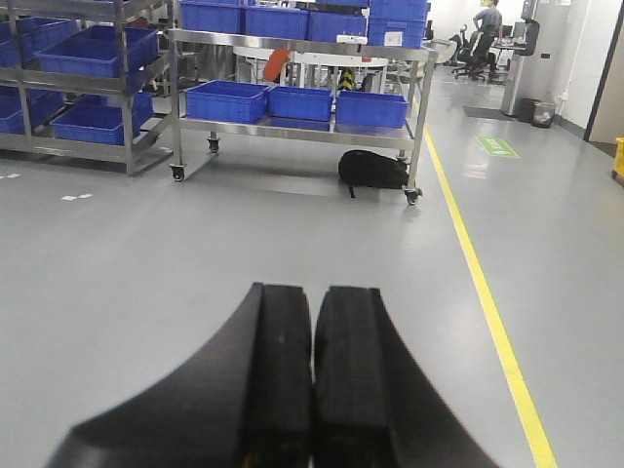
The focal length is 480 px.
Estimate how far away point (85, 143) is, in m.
2.60
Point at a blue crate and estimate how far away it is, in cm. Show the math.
Pixel: (373, 109)
Edges: (336, 106), (406, 111)
Span in pixels = √((406 − 336)² + (111 − 106)²) = 70 px
Real span ≈ 39.0 cm
Depth = focal length × real span / span in pixels = 480 × 39.0 / 70 = 267.4 cm
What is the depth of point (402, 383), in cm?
8.1
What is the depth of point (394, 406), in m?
0.07
